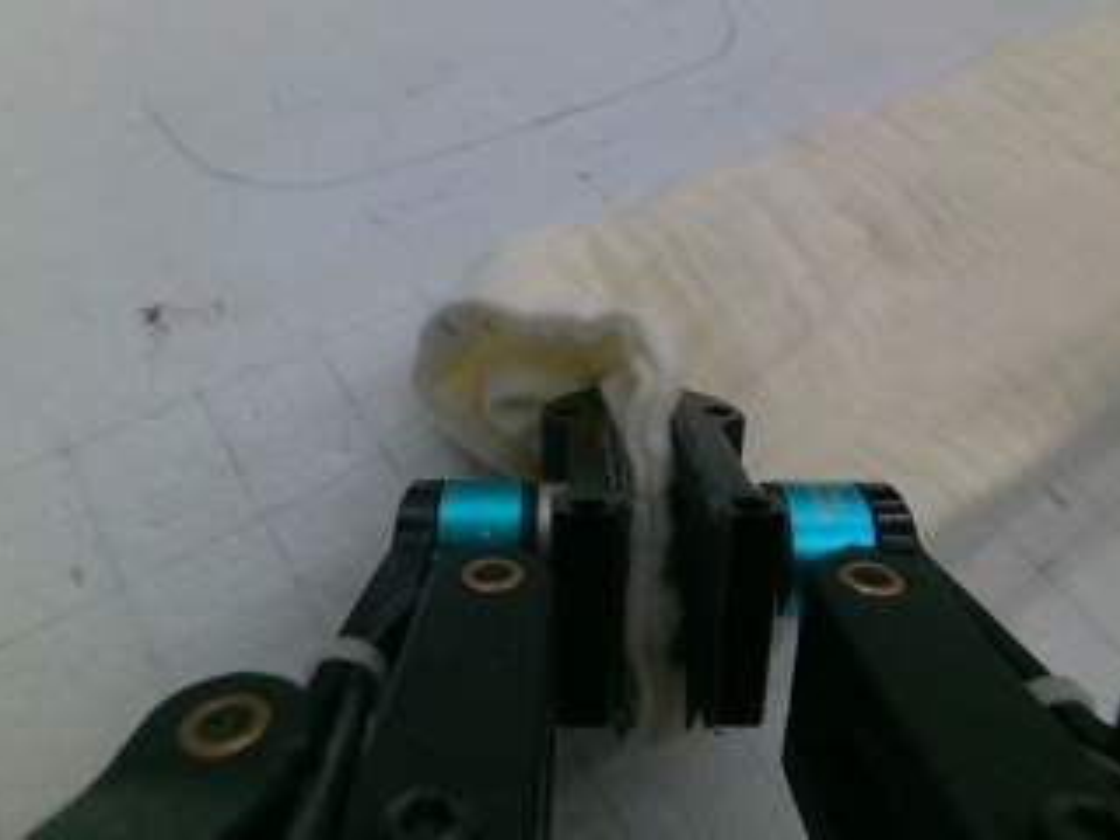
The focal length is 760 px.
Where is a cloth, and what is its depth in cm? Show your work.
Pixel: (929, 278)
Edge pixels: (799, 137), (1037, 461)
Size in pixels = sqrt((1037 - 799)**2 + (461 - 137)**2) = 402 px
Physical size ~ 7.0 cm
Depth = focal length * physical size / size in pixels = 760 * 7.0 / 402 = 13.2 cm
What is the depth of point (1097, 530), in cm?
12.9
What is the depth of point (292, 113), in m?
0.156
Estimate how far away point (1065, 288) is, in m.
0.134
